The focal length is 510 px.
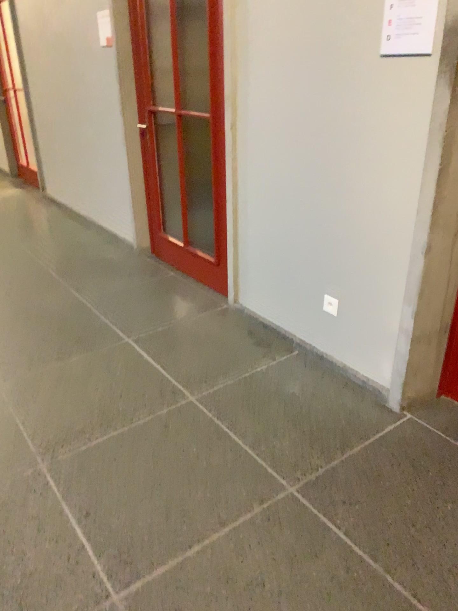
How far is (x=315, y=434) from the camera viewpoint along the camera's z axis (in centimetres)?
210

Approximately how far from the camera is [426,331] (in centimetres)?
205

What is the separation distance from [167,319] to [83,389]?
76cm

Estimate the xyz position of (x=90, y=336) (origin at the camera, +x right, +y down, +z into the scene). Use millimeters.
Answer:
(-783, 215, 2879)

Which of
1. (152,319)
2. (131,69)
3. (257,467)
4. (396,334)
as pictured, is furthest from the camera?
(131,69)

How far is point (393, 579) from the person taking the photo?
151 centimetres

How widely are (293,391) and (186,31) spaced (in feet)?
11.3

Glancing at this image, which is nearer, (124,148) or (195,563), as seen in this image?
(195,563)

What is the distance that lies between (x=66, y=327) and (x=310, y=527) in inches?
74.2

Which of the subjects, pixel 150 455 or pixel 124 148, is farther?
pixel 124 148

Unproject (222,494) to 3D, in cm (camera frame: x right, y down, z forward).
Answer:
(-2, 71, 183)

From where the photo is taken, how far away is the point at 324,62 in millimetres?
2066

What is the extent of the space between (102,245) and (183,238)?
795 millimetres

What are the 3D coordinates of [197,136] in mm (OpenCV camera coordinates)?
(-231, -1252, 3887)

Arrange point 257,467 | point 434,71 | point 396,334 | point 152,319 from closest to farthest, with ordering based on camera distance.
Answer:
point 434,71
point 257,467
point 396,334
point 152,319

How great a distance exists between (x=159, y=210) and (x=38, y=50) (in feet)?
7.52

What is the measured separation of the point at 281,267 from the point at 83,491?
4.72ft

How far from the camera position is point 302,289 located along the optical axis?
2.57 meters

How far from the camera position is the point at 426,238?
1.89 meters

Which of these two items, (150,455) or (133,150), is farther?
(133,150)

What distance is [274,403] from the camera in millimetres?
2301

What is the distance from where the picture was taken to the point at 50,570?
1.56 meters

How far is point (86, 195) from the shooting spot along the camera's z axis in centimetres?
480
